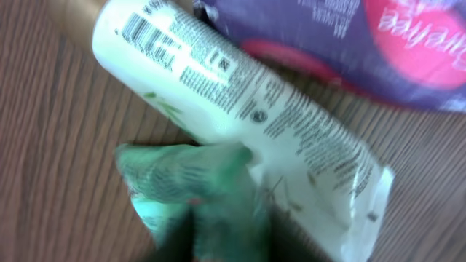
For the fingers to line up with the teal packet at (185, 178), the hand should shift 1.9 cm left.
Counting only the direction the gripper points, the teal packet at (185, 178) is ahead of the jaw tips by 1.2 cm.
